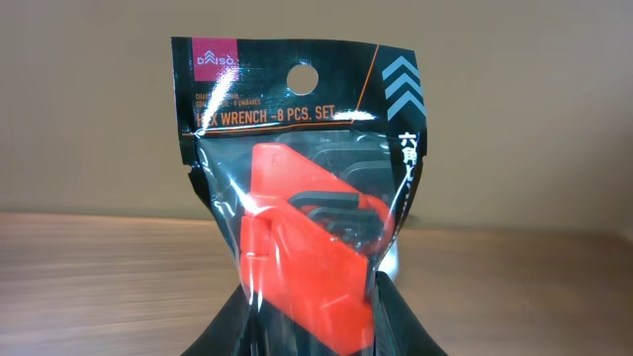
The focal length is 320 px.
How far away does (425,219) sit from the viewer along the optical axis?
0.68 meters

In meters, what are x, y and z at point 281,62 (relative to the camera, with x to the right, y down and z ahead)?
(-0.011, -0.036, 0.099)

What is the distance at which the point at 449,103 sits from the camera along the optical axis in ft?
1.64

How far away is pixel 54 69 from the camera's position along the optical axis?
0.38 metres

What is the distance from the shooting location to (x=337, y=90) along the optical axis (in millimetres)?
98

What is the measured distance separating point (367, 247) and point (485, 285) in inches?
24.37

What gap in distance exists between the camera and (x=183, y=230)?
54.3 cm

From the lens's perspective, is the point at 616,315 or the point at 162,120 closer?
the point at 162,120

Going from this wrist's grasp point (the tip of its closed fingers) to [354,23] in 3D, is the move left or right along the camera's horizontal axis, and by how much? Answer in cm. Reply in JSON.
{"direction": "right", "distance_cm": 4.8}

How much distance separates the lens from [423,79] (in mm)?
467

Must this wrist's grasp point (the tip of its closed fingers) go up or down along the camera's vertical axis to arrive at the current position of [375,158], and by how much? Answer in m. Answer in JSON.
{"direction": "up", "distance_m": 0.040}

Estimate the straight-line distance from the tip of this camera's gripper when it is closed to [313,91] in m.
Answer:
0.06

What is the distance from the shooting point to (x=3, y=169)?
0.46 metres

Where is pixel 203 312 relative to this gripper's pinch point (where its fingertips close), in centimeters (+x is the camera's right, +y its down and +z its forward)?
(-15.9, 15.4, 35.2)

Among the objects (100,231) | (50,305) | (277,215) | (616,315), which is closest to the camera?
(277,215)

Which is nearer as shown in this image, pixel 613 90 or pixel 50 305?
pixel 50 305

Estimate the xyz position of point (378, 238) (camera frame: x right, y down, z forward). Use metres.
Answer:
(0.017, 0.017, 0.089)

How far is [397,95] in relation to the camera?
0.10 metres

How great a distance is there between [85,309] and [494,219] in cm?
76.5

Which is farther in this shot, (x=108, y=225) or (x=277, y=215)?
(x=108, y=225)

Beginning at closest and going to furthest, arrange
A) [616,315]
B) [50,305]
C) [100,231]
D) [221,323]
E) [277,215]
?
[221,323] → [277,215] → [50,305] → [100,231] → [616,315]

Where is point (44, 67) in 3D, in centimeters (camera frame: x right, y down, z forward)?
(-32.4, -13.2, 37.5)

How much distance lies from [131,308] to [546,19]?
0.69 m

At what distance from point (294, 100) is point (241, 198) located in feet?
0.11

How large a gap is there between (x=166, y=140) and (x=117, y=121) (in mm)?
66

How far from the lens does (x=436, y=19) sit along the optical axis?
41.3cm

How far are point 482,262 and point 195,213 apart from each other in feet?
1.84
